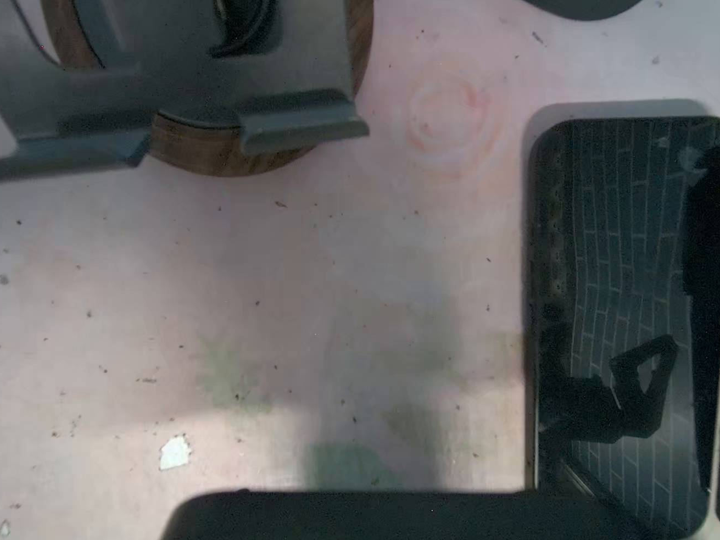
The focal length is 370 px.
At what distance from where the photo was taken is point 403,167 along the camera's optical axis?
0.125 metres

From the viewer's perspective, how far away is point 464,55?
0.405ft

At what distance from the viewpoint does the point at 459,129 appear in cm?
12.5

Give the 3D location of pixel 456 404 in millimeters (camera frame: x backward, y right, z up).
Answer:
(-130, 35, -46)

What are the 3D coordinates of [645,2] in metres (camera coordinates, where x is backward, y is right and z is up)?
(-0.123, 0.098, 0.085)

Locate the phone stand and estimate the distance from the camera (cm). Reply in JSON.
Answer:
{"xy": [176, 42], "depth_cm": 7.4}

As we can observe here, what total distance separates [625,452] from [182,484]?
0.523ft

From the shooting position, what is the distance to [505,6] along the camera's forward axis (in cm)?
12.2

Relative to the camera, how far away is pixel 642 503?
12.7 centimetres

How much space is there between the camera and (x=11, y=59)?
7.2cm

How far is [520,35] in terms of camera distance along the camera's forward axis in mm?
123

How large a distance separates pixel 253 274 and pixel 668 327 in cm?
14.7

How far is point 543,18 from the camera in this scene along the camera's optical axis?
0.123 meters

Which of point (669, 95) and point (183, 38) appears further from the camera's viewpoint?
point (669, 95)

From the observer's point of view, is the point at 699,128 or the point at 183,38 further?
the point at 699,128

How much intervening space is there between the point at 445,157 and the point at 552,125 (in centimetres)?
4.0
